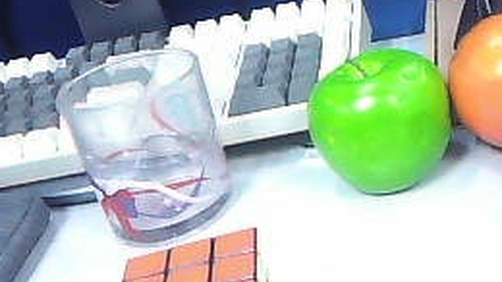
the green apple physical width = 8.0 cm
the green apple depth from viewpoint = 46.4 cm
